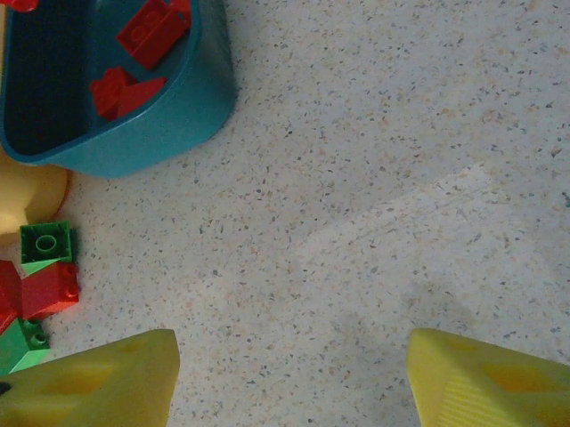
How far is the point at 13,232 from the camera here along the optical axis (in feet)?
0.903

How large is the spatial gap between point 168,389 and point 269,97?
199 millimetres

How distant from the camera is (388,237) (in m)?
0.188

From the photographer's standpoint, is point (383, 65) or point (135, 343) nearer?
point (135, 343)

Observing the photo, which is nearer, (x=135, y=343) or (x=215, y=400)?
(x=135, y=343)

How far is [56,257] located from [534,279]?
30.4 centimetres

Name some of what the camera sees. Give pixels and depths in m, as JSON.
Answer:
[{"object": "green lego", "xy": [46, 242], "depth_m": 0.264}, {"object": "red lego", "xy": [44, 289], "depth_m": 0.253}]

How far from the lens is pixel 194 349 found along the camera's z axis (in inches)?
8.44

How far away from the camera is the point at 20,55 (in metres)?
0.261

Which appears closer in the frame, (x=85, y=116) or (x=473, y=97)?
(x=473, y=97)

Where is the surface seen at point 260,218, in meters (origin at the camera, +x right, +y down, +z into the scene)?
(-0.016, 0.001, 0.220)

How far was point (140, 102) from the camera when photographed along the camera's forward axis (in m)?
0.237

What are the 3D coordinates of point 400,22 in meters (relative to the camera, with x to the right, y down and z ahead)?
(0.072, -0.123, 0.218)

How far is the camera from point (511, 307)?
160 mm

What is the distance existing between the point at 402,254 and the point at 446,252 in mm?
22

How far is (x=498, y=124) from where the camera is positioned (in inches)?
7.15

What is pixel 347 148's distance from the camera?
21.0 cm

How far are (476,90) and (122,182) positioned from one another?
251mm
